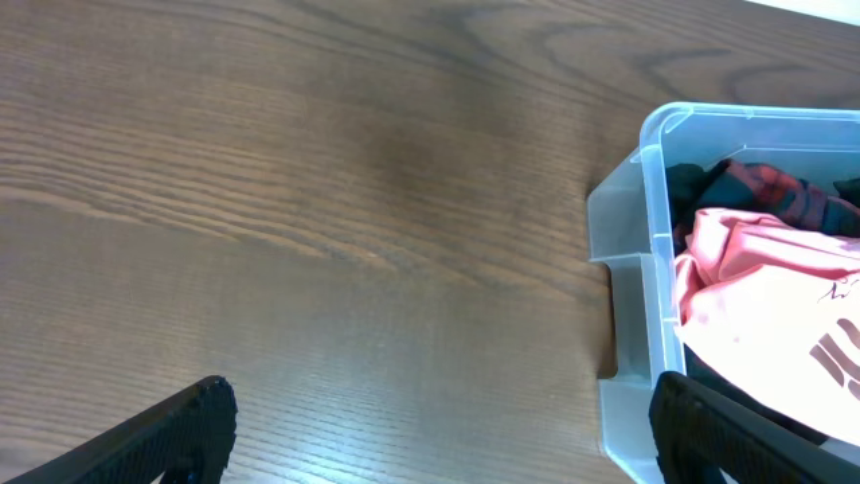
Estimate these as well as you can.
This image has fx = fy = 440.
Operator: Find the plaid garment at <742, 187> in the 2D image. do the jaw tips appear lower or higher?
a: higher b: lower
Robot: b
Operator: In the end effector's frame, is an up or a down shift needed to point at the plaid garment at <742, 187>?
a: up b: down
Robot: b
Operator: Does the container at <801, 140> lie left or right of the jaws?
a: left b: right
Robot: b
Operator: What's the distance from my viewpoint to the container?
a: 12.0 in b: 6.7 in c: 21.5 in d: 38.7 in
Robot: a
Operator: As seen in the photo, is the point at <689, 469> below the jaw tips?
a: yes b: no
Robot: a
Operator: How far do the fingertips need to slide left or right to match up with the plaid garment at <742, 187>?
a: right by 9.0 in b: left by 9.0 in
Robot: a
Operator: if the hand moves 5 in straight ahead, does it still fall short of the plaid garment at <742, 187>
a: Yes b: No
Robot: a
